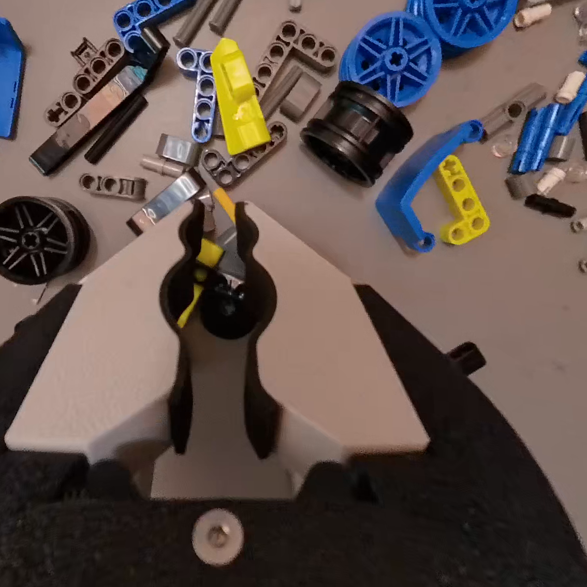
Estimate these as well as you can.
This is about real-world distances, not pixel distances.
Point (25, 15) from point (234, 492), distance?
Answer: 20.4 cm
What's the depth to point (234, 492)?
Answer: 18.4 cm
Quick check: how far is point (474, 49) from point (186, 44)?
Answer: 10.5 cm
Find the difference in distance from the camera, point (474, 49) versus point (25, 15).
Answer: 3.1 cm
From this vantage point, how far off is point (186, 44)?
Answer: 13.7 cm
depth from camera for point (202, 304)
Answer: 15.3 cm
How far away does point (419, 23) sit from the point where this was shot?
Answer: 13.8 cm
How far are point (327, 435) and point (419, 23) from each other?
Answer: 13.5 cm
